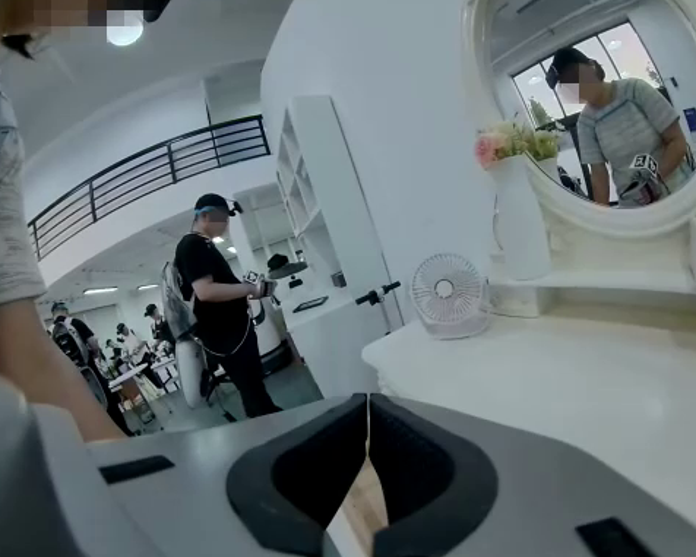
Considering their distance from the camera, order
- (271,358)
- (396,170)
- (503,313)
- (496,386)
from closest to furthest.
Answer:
(496,386), (503,313), (396,170), (271,358)

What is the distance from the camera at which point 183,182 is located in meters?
2.843

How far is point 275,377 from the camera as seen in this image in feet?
7.414

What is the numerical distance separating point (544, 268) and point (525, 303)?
0.086 m

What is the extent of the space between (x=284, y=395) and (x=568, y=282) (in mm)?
2141

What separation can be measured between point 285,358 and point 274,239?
2.078 metres

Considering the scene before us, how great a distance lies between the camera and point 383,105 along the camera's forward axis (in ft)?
2.374

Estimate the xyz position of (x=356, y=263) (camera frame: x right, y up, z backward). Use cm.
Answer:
(4.3, 7.9, -118.4)

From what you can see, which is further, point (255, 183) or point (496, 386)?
point (255, 183)

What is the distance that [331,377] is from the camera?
1.169 metres

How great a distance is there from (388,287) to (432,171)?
564 mm

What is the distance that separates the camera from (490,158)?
0.322 metres

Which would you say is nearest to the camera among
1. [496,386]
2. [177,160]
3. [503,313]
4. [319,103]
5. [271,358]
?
[496,386]

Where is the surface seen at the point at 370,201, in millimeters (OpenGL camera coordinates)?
(115, 407, -1118)

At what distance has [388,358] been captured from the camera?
0.473 metres

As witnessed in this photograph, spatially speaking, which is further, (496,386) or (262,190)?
(262,190)

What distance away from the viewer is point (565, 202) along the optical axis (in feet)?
1.034

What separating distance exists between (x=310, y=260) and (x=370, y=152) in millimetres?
1139

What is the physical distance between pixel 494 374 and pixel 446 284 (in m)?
0.196

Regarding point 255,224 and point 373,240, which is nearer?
point 373,240

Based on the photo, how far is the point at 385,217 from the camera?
40.94 inches

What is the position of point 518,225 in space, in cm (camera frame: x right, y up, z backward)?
(32.9, 10.6, -35.4)

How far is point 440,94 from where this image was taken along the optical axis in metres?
0.484
